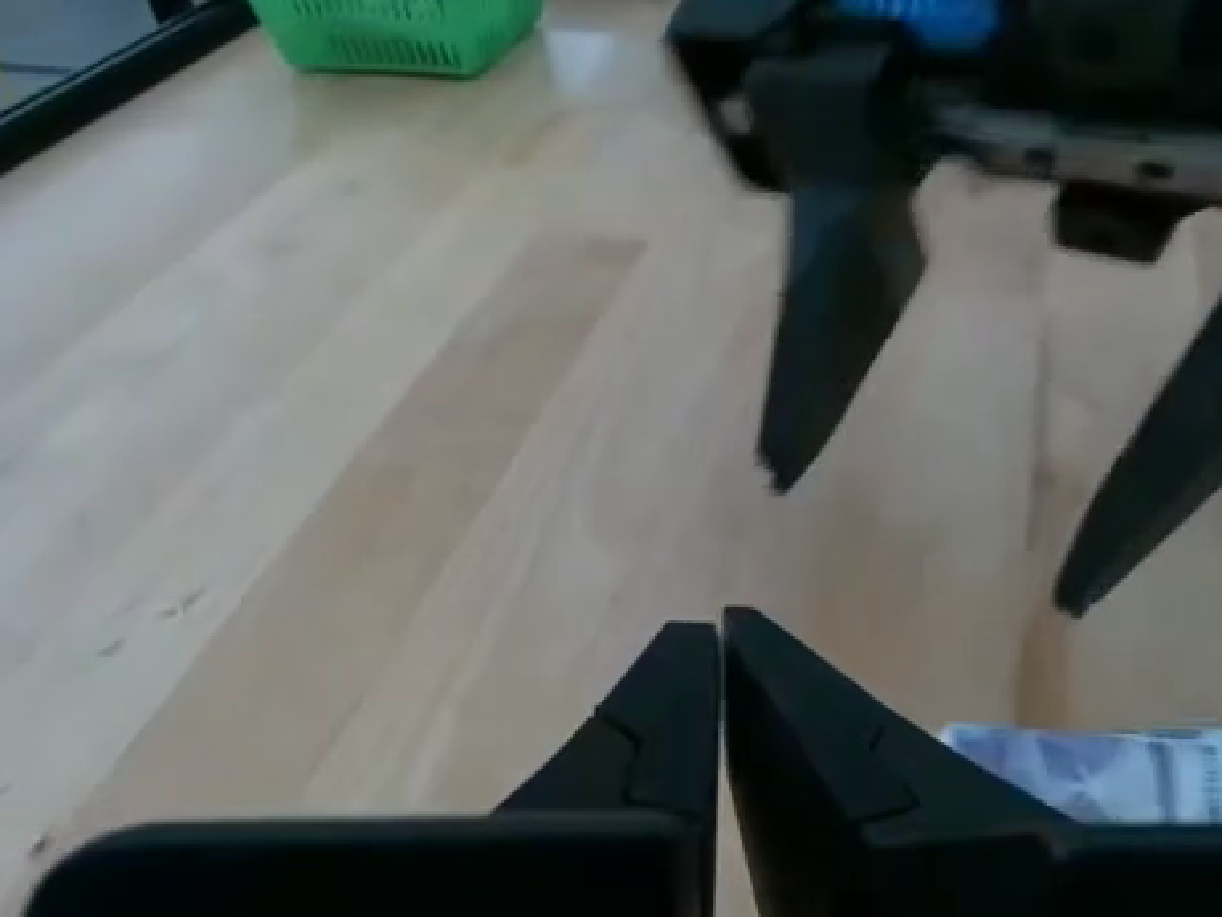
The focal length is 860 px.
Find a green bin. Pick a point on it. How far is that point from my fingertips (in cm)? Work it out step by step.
Where the fingertips would meet: at (710, 636), depth ≈ 11.0 cm
Green bin: at (438, 38), depth ≈ 44.6 cm
Ahead = object depth − fingertip depth = 44.6 − 11.0 = 33.6 cm
Right of the fingertips ≈ -11.0 cm
Down from the fingertips ≈ -25.3 cm
Straight-line distance = √(ahead² + right² + down²) = √(33.6² + (-11.0)² + (-25.3)²) = 43.5 cm
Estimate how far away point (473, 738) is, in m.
0.188
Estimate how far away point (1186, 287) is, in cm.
27.5
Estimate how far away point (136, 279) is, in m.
0.340
